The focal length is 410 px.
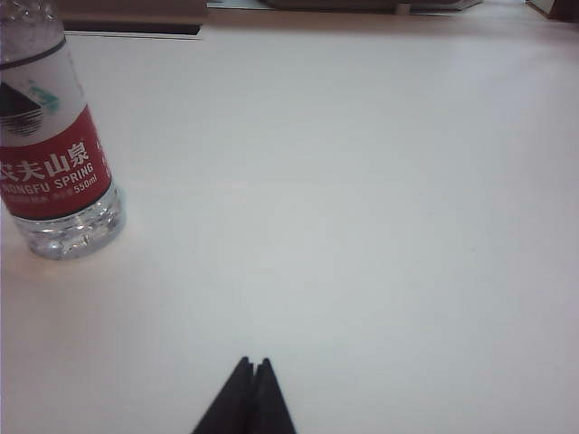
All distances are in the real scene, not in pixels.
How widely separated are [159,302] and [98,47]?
1.450 feet

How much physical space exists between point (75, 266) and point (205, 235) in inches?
3.25

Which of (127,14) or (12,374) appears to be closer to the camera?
(12,374)

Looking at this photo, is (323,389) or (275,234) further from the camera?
(275,234)

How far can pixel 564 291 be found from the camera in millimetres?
256

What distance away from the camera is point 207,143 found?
0.375 meters

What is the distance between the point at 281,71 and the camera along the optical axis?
0.500 metres

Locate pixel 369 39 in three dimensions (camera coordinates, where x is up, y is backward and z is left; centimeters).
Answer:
(25.3, -59.2, -10.7)

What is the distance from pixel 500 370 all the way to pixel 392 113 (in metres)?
0.282

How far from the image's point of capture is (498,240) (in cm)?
28.9

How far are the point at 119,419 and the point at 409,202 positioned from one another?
0.775ft

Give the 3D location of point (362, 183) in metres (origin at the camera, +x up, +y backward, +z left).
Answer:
(0.027, -0.336, -0.055)

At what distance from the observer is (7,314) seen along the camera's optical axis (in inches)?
9.22

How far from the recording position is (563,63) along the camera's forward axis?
545mm

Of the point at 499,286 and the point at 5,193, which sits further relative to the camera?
the point at 499,286

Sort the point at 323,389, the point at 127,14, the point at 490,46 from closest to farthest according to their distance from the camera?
the point at 323,389 < the point at 490,46 < the point at 127,14

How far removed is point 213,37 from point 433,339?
1.686ft

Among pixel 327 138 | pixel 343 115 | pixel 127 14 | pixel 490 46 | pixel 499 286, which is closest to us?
pixel 499 286

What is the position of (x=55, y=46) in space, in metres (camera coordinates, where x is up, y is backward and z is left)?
(0.082, -0.200, 0.116)

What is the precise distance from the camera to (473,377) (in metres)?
0.213

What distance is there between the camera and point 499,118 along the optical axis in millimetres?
423

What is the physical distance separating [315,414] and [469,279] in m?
0.131

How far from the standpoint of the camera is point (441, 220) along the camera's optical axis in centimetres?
30.4
